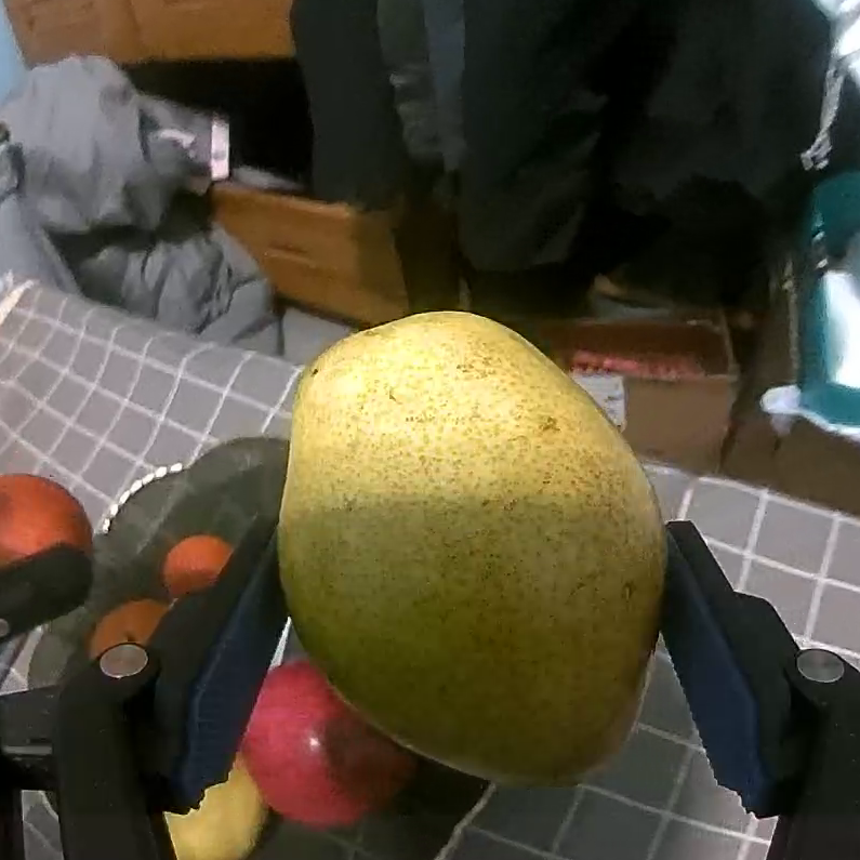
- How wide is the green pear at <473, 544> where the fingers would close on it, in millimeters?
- 58mm
